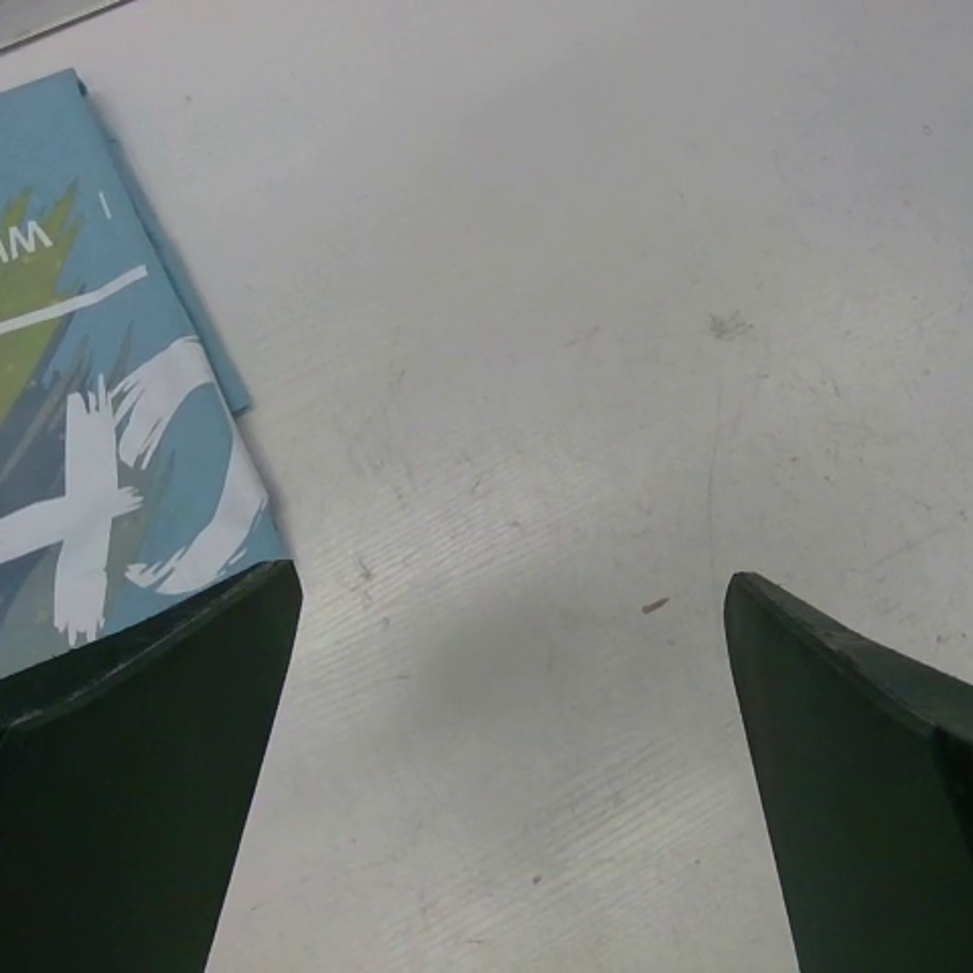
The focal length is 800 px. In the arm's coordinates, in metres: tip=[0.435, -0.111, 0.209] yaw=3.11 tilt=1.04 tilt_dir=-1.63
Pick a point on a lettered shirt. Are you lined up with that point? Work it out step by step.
Lettered shirt: pixel (33, 467)
Going straight down, the gripper lands at: (501, 603)
Gap right in the picture ≈ -0.190 m
Gap up in the picture ≈ 0.051 m
Picture right, in the arm's axes = (cos(yaw), sin(yaw)) = (cos(3.11), sin(3.11)) = (-1.000, 0.032)
Picture up, in the arm's axes = (-sin(yaw), cos(yaw)) = (-0.032, -1.000)
Move = gap right × picture right + gap up × picture up = -0.190 × (-1.000, 0.032) + 0.051 × (-0.032, -1.000) = (0.188, -0.057) m
Goal = tip + move = (0.435, -0.111) + (0.188, -0.057) = (0.623, -0.168) m
Distance to move = √(0.188² + (-0.057)²) = 0.196 m
Lined up (within 0.02 m)? 0.196 ≥ 0.02, so no
